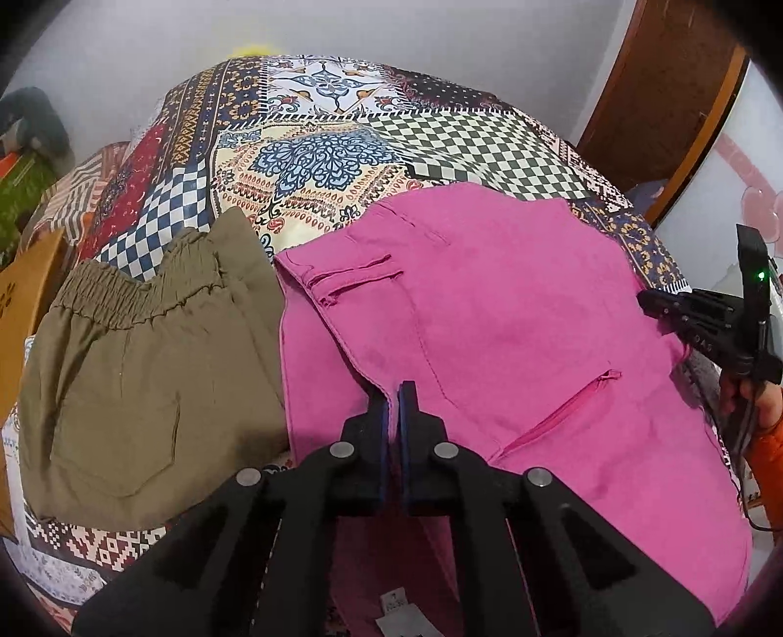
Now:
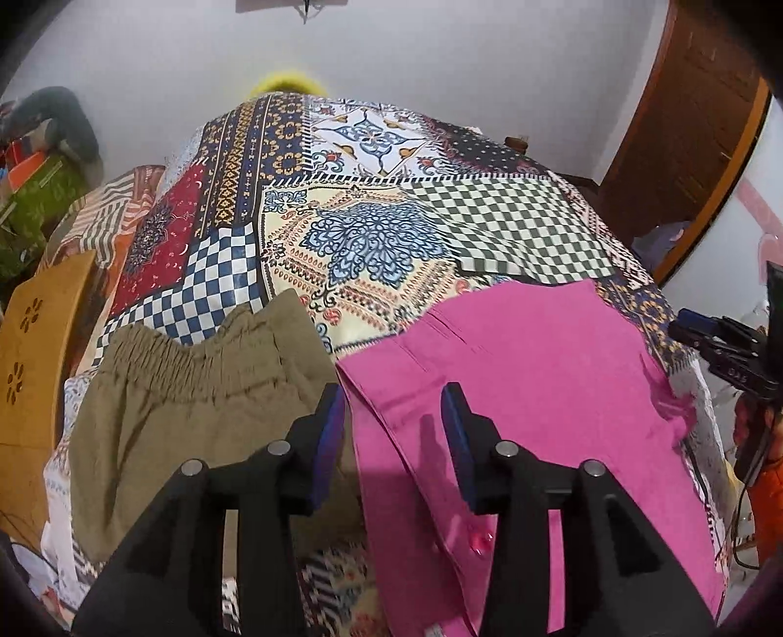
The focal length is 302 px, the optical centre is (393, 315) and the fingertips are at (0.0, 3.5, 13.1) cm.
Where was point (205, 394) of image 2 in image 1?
[144, 316]
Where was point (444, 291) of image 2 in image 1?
[394, 190]
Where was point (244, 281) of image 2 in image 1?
[194, 210]
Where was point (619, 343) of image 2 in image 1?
[600, 253]
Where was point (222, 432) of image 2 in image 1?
[159, 352]
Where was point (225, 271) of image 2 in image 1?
[176, 204]
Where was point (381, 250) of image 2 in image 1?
[328, 161]
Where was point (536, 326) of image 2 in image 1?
[499, 219]
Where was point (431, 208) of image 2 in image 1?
[387, 135]
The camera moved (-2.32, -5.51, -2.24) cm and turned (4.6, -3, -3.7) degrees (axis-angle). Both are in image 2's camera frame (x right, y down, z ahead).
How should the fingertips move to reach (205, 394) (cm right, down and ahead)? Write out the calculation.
Match in image 1: (144, 316)
Lens distortion: too large to triangulate
Depth ≈ 18.4 cm
Right of the camera ≈ -13.8 cm
Down from the camera ≈ 5.7 cm
From the fingertips = (right, down, depth) − fingertips = (-13.8, 5.7, 18.4) − (0.0, 3.5, 13.1) = (-13.8, 2.2, 5.3) cm
Is that point where the fingertips would close? no
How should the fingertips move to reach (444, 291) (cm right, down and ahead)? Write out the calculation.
Match in image 1: (394, 190)
Lens distortion: too large to triangulate
Depth ≈ 23.7 cm
Right of the camera = (x − centre x) × depth / focal length = (444 − 393) × 23.7 / 302 = 4.0 cm
Down from the camera = (y − centre y) × depth / focal length = (291 − 315) × 23.7 / 302 = -1.9 cm
From the fingertips = (right, down, depth) − fingertips = (4.0, -1.9, 23.7) − (0.0, 3.5, 13.1) = (4.0, -5.4, 10.6) cm
Is that point where the fingertips would close? no
